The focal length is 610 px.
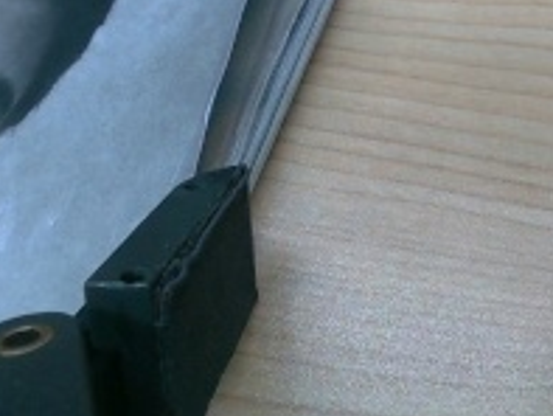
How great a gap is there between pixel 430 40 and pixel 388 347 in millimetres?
66

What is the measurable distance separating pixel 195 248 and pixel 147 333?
12 mm

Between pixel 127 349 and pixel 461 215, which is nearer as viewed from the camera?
pixel 127 349

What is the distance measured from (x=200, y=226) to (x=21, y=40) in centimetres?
8.6

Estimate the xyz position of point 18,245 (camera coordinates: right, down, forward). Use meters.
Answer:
(-0.044, 0.006, 0.118)

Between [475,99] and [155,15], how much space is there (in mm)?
72

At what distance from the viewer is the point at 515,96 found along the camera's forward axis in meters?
0.117

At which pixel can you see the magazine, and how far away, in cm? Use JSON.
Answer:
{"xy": [12, 85], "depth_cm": 13.5}

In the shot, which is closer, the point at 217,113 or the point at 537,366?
the point at 537,366

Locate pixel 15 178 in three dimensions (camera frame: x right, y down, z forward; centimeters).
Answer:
(-4.8, -0.6, 12.4)

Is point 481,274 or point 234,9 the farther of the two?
point 234,9

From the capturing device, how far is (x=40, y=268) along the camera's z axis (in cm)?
11.0

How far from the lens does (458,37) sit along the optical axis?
4.96 inches

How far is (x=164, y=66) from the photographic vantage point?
13.3 centimetres

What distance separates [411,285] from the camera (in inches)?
4.09

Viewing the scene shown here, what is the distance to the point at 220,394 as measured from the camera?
4.05 inches

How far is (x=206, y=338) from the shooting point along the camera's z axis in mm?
75

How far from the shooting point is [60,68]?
5.34 inches
